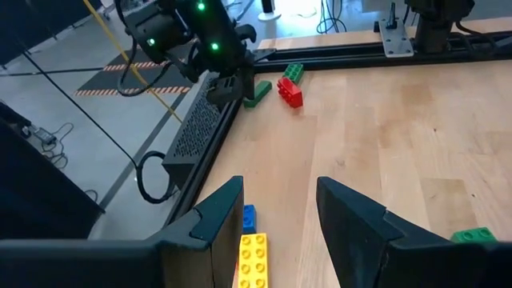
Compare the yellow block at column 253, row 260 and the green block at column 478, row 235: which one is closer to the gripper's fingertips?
The yellow block
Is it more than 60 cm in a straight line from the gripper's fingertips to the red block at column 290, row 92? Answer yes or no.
No
